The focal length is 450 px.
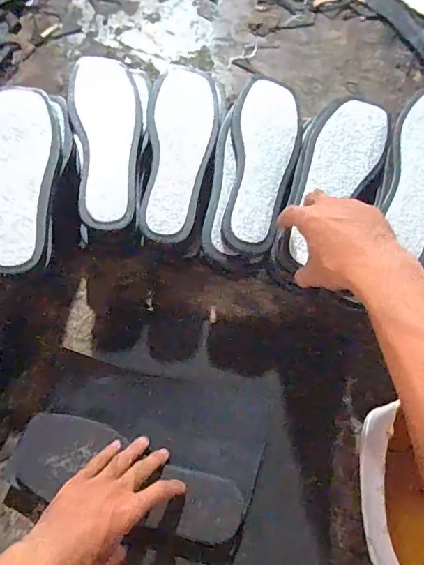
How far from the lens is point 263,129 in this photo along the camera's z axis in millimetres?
579

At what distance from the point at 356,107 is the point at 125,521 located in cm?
53.8

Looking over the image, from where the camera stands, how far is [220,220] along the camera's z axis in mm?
546

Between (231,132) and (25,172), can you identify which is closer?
(25,172)

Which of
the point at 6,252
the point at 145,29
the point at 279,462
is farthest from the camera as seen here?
the point at 145,29

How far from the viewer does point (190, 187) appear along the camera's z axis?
552 millimetres

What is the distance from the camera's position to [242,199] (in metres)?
0.55

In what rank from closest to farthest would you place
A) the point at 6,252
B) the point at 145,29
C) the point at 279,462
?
the point at 6,252
the point at 279,462
the point at 145,29

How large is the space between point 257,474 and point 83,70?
1.824 ft

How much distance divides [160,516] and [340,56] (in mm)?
793

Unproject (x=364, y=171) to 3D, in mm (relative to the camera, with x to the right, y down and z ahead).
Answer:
(183, -133, 545)

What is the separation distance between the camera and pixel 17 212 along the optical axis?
0.51 m

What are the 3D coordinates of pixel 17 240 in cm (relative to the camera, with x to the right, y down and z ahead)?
(-21.5, -4.6, 50.1)

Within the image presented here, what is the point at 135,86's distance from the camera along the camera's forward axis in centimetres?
59.6

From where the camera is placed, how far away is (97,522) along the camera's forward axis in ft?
1.34

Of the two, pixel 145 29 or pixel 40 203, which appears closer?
pixel 40 203

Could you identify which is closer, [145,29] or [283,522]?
[283,522]

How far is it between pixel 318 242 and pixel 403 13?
2.287 feet

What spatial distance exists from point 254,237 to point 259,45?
484 millimetres

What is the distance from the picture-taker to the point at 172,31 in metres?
0.81

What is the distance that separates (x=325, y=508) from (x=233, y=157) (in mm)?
441

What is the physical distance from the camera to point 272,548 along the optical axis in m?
0.52

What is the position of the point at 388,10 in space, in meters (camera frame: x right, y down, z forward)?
(0.333, -0.514, 0.856)
